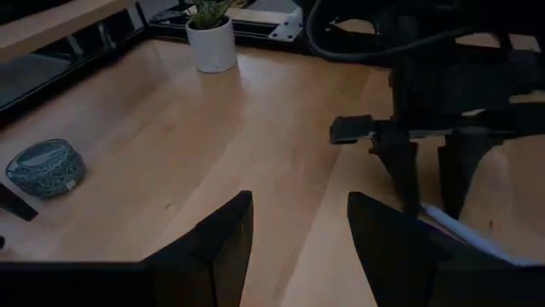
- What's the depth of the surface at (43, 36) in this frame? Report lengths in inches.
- 10.1 inches
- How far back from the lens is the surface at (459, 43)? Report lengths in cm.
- 43.3 centimetres
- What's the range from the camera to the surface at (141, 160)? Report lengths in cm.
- 33.5 centimetres
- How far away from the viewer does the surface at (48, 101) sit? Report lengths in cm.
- 44.8 centimetres
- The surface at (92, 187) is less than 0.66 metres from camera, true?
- Yes
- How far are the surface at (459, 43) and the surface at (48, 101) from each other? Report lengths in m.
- 0.670 metres
